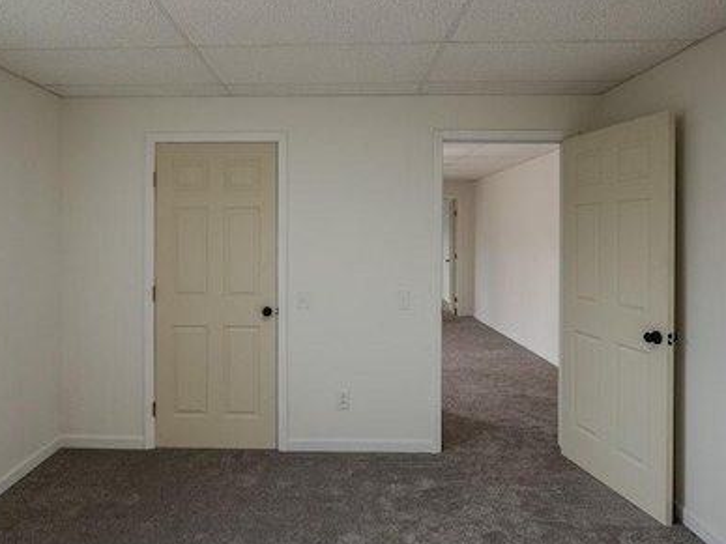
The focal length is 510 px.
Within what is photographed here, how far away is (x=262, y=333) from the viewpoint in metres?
3.41

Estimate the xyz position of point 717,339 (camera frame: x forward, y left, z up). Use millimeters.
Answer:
(2554, -1604, -297)

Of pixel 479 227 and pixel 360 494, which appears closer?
pixel 360 494

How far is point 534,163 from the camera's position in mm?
6714

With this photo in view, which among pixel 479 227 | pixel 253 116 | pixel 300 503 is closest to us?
pixel 300 503

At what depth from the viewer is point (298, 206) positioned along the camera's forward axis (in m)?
3.36

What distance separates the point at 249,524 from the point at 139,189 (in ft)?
7.05

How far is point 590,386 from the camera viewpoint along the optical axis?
3.27 meters

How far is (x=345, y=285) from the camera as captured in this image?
135 inches

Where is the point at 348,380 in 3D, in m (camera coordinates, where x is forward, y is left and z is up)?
(3.45, 0.11, -0.71)

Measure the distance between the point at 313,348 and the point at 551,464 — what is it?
1.64 meters

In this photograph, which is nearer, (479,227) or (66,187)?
(66,187)

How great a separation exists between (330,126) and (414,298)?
1.27 meters

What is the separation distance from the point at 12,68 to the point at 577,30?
2.89 meters

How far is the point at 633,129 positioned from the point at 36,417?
383 cm

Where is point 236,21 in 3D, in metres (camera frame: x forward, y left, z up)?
(2.07, 0.54, 1.07)

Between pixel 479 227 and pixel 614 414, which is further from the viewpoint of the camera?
pixel 479 227

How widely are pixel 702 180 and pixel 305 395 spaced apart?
8.23ft

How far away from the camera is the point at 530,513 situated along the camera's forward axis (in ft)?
9.22

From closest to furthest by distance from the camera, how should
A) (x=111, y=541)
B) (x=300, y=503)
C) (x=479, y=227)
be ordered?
(x=111, y=541), (x=300, y=503), (x=479, y=227)

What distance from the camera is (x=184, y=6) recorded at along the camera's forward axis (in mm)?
1909

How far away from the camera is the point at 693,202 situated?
2.68 metres

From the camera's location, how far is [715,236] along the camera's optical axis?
255cm
